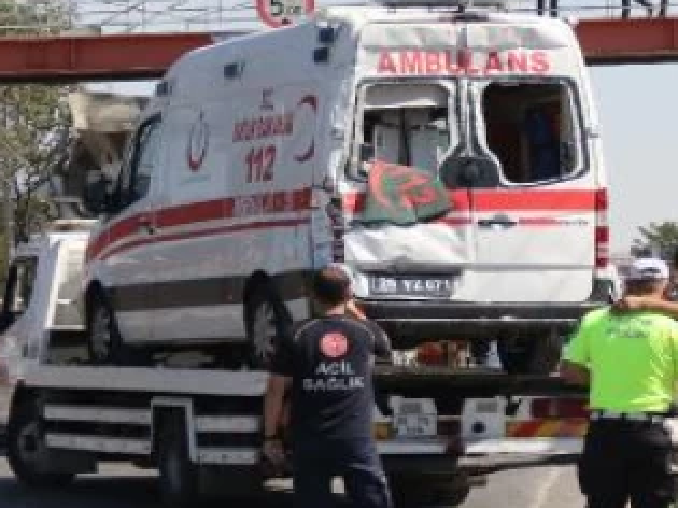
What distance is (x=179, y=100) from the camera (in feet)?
65.8

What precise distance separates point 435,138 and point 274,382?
5.42m

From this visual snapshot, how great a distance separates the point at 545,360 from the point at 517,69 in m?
2.11

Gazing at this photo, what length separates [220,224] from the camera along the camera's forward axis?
19.0m

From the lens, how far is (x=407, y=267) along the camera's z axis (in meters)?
17.4

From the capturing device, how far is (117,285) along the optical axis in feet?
68.3

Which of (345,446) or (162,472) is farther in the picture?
(162,472)

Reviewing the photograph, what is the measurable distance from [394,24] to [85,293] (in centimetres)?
514

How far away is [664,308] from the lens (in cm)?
1245

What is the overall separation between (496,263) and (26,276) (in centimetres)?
637

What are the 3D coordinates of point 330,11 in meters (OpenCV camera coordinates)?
(-0.06, -1.67, 17.80)

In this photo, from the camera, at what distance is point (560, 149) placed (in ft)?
58.8

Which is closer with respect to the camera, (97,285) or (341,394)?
(341,394)

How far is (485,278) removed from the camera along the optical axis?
17.6m

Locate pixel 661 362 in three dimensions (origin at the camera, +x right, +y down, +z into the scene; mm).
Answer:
(1519, 512, 12177)

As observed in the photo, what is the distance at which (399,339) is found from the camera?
699 inches

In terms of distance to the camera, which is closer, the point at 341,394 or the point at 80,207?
the point at 341,394

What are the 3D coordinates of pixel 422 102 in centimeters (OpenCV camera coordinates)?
(57, -103, 1757)

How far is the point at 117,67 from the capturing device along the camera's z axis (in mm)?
41912

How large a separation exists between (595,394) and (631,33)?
2872 centimetres

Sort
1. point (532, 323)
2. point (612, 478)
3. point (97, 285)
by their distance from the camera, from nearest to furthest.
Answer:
point (612, 478), point (532, 323), point (97, 285)

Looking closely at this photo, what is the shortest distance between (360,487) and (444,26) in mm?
5815

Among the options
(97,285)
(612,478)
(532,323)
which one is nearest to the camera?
(612,478)
